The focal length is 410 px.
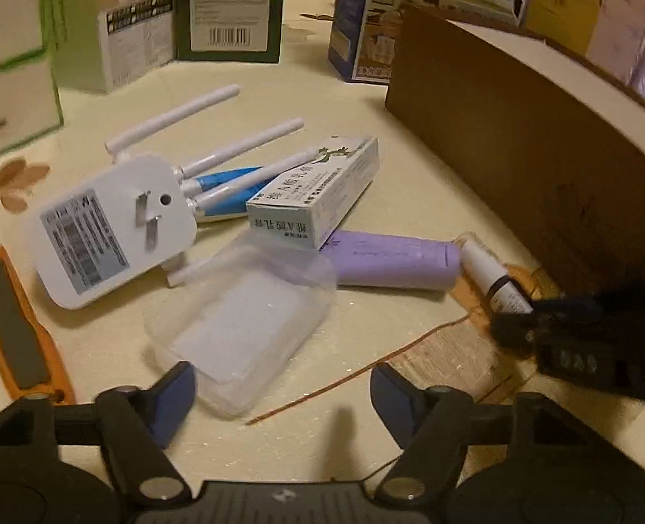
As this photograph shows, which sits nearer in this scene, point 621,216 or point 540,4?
point 621,216

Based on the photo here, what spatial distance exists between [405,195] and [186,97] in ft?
0.794

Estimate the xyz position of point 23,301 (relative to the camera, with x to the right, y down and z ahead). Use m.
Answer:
(-0.158, 0.021, 0.177)

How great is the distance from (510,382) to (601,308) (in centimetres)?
6.7

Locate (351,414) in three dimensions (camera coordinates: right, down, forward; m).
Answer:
(0.015, 0.072, 0.185)

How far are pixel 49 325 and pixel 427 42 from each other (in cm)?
36.8

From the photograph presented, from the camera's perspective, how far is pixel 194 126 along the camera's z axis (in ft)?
1.123

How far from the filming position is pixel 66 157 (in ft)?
0.959

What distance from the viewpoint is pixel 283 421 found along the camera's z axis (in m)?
0.178

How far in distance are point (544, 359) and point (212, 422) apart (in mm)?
154

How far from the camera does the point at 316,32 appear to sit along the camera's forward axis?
59.8cm

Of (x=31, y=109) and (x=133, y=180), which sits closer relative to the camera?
(x=133, y=180)

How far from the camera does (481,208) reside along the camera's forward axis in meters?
0.319

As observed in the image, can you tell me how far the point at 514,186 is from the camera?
29.2 cm

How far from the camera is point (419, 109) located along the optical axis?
14.63 inches

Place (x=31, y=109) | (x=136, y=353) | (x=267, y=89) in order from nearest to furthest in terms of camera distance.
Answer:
1. (x=136, y=353)
2. (x=31, y=109)
3. (x=267, y=89)

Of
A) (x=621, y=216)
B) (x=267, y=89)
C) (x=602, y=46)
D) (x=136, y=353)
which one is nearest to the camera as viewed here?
(x=136, y=353)

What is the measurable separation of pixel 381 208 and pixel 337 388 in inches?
5.79

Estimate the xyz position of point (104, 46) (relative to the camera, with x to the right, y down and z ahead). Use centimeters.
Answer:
(-21.7, -22.4, 33.9)

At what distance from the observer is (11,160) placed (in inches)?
11.09

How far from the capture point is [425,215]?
30.0 cm

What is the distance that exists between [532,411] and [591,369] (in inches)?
3.54

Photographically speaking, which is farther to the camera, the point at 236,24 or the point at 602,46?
the point at 602,46
